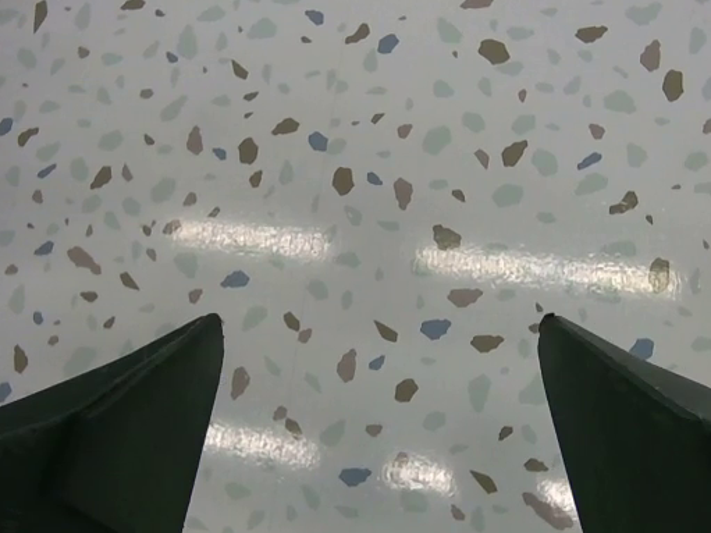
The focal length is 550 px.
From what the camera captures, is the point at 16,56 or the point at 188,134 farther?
the point at 16,56

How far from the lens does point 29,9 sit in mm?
430

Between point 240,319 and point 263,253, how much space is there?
4.5 cm

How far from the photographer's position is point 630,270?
1.036 ft

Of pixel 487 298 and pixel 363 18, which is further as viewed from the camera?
pixel 363 18

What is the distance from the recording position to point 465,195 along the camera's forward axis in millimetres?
342

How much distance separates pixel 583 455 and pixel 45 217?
1.318 ft

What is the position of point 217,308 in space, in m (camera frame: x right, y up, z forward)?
(-0.090, -0.028, 0.366)

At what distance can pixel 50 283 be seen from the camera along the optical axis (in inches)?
15.50

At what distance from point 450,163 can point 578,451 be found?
9.93 inches

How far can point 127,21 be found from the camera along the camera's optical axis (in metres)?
0.410

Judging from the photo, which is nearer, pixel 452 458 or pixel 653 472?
pixel 653 472

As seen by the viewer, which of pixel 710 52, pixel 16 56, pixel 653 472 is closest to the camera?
pixel 653 472

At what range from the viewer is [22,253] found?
1.317 ft

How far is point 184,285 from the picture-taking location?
1.223 feet

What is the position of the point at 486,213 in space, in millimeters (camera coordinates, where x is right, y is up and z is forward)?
(82, 33, 338)

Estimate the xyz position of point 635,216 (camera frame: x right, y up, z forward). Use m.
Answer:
(0.168, 0.030, 0.319)

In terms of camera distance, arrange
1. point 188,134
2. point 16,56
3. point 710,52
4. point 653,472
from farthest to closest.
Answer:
point 16,56
point 188,134
point 710,52
point 653,472

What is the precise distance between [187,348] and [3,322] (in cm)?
34.5

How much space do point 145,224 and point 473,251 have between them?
22.4 centimetres

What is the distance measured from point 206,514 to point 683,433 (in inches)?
13.16

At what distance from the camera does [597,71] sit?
335 mm

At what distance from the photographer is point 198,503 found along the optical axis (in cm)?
35.1
